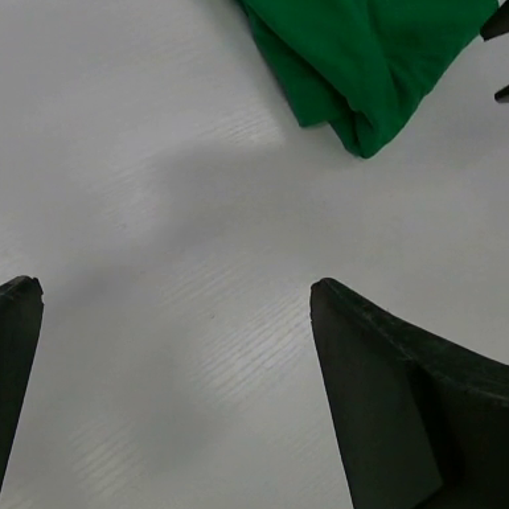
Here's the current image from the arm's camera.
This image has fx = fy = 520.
Q1. Looking at this photo, which direction (right or left) should the gripper shift to avoid the green cloth at pixel [361, 0]?
A1. left

Q2. If the camera-carrying gripper advances 10 cm, do the fingertips stop short of the point even with the green cloth at pixel [361, 0]?
A2. Yes

